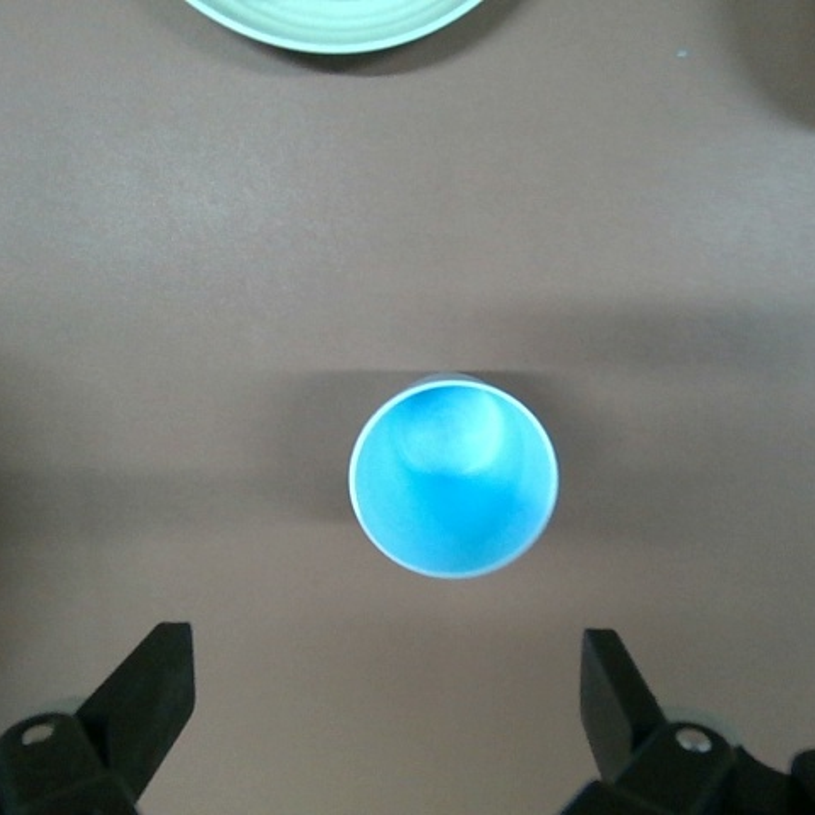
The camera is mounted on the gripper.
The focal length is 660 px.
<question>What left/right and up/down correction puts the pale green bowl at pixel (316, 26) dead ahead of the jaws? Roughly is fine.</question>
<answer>Left 4 cm and up 22 cm.</answer>
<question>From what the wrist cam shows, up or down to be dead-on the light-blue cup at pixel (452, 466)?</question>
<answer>Up.</answer>
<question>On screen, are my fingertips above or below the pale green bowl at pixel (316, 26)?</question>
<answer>Below.</answer>
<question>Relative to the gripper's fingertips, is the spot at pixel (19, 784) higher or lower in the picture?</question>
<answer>Lower.</answer>
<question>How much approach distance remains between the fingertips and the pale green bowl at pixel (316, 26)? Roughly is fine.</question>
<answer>13 cm.</answer>
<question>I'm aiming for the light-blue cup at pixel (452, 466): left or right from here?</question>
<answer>Right.</answer>
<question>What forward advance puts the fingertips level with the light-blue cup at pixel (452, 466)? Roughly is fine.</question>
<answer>17 cm.</answer>
